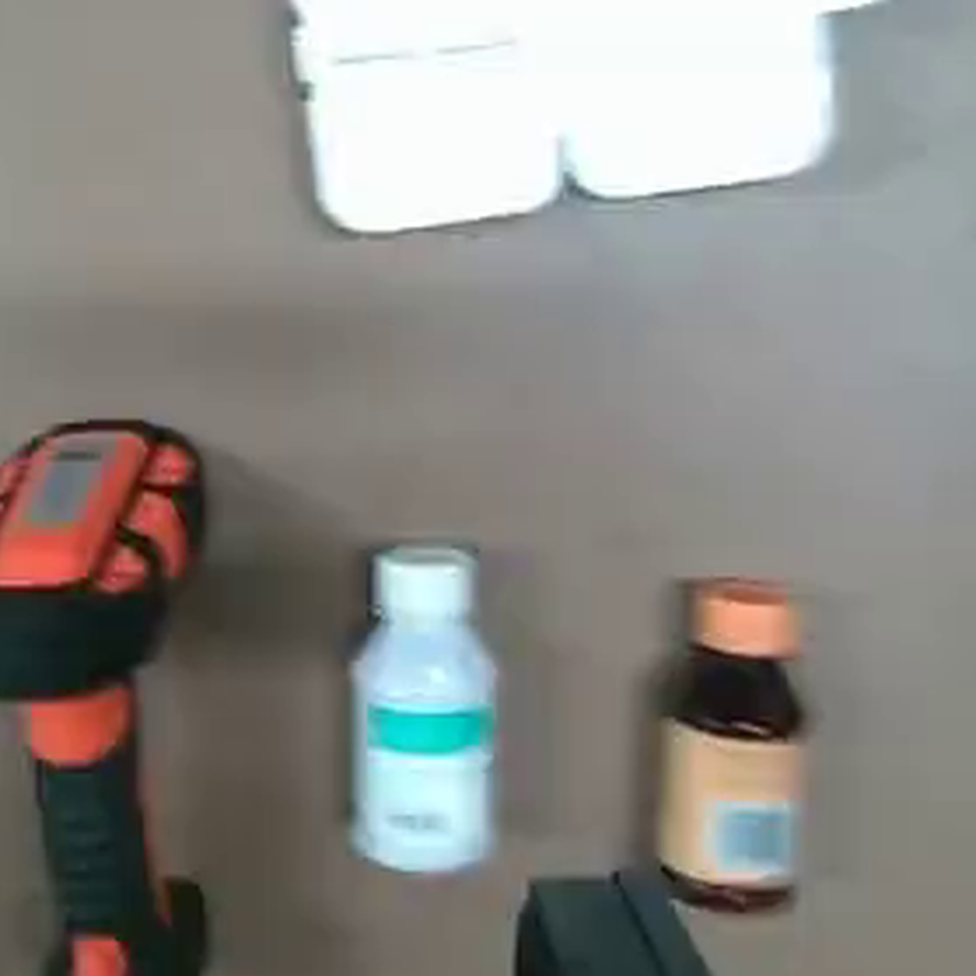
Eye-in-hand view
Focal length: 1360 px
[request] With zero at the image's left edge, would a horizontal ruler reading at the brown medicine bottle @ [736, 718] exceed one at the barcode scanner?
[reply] yes
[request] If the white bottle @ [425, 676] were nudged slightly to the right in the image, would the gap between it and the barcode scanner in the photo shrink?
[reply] no
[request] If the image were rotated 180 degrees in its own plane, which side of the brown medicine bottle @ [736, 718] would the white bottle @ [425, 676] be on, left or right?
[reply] right
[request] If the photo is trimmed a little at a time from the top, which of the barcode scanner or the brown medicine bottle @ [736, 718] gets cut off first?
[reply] the barcode scanner
